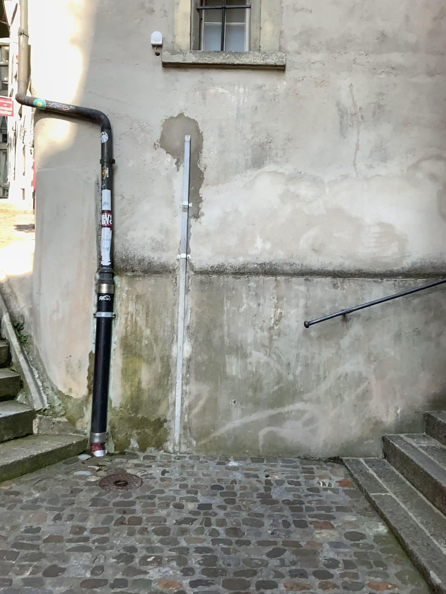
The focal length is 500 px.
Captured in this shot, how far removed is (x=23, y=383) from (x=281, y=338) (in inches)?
76.5

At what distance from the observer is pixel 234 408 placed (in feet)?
11.6

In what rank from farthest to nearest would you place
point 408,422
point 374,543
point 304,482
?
point 408,422 > point 304,482 > point 374,543

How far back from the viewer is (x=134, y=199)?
3703mm

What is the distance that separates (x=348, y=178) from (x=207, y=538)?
264 cm

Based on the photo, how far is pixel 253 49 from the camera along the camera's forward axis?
3.71 m

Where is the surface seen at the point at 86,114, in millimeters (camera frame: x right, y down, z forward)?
(-1032, -1360, 3711)

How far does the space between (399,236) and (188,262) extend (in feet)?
5.17

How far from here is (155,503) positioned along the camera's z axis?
2730 millimetres

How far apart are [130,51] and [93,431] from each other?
2.80 m

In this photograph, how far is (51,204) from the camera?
3.75 meters

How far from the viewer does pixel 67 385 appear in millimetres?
3605

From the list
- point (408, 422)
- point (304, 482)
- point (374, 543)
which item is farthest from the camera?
point (408, 422)

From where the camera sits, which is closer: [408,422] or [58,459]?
[58,459]

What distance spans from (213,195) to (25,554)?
8.36 feet

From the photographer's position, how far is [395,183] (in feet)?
12.2

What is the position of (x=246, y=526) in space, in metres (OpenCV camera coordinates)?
(0.11, 1.18, 2.52)

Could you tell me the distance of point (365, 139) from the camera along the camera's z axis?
12.2ft

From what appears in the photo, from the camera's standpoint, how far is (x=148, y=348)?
3.58 m

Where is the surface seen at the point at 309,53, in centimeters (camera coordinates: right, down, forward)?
(64, -181, 371)

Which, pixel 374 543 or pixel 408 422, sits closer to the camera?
pixel 374 543

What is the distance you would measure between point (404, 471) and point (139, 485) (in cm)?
162

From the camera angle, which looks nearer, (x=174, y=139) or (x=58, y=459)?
(x=58, y=459)
